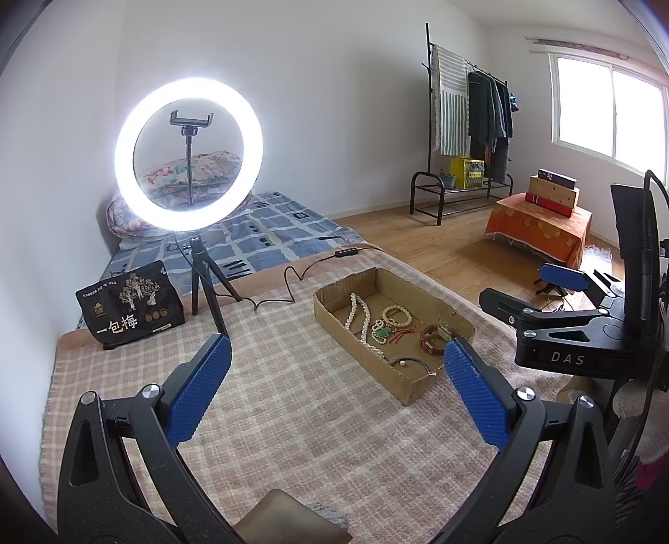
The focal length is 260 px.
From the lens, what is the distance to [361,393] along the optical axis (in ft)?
1.136

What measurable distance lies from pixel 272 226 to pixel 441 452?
0.973m

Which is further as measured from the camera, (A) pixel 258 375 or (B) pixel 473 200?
(B) pixel 473 200

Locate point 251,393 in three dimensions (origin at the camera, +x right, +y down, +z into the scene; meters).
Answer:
(-0.127, 0.198, 0.345)

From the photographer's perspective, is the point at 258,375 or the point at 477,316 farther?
the point at 477,316

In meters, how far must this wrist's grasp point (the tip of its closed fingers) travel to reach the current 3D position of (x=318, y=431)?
0.249

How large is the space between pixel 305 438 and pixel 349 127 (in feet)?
6.380

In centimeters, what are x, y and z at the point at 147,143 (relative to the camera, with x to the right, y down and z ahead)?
(-111.7, -71.4, 110.6)

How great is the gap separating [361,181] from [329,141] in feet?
1.459

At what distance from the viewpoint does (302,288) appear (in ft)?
1.968

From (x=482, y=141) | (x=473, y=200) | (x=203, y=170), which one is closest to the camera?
(x=203, y=170)

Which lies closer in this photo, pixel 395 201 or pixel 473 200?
pixel 395 201

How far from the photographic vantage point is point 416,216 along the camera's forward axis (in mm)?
2074

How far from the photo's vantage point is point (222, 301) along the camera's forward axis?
0.554m

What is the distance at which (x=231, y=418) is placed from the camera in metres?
0.302

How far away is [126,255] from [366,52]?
6.902 feet

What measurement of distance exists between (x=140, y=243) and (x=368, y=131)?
69.43 inches

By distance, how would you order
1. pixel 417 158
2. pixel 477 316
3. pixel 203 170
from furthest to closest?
pixel 417 158
pixel 203 170
pixel 477 316

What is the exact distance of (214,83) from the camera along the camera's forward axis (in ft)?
0.965

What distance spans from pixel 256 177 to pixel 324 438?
16.44 inches

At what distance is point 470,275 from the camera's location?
123.4cm

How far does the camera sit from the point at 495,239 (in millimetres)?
1585

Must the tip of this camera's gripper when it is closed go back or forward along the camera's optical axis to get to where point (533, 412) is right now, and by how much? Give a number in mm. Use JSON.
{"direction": "back", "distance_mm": 81}

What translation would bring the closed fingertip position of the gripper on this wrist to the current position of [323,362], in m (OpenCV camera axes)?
(-0.019, 0.127, 0.273)

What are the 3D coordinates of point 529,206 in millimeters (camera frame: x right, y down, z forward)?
(1359, -402, 1400)

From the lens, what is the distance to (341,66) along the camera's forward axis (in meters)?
1.491

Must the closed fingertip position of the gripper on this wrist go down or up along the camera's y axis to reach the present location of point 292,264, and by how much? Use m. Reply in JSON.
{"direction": "up", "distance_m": 0.034}
